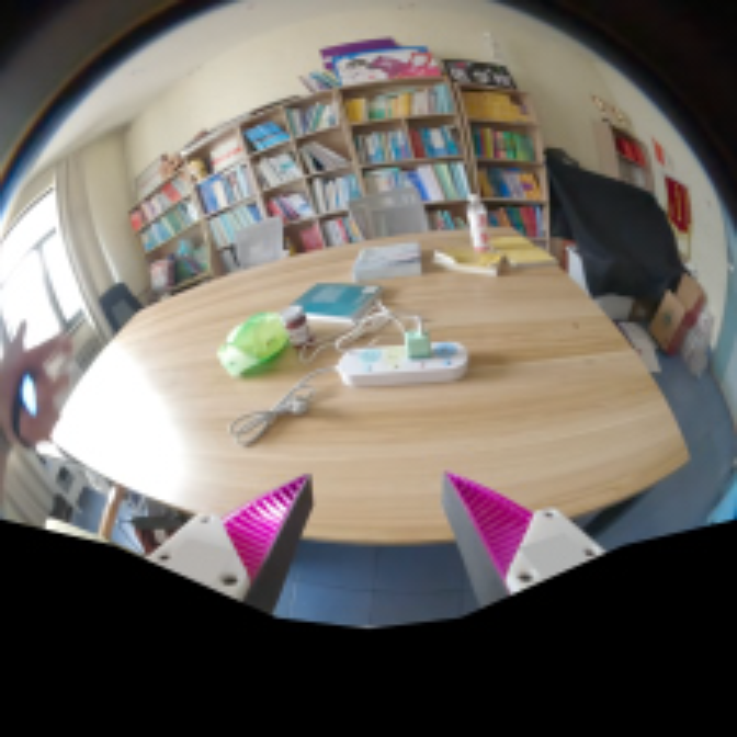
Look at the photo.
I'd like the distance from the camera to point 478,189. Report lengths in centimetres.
171.6 cm
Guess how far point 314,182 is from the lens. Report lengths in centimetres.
181.7 cm
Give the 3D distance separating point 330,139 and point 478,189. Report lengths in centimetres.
117.2 cm
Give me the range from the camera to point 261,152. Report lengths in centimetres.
164.4 cm
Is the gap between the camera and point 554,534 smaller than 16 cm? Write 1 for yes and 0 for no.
1
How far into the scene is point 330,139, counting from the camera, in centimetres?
163.4 cm
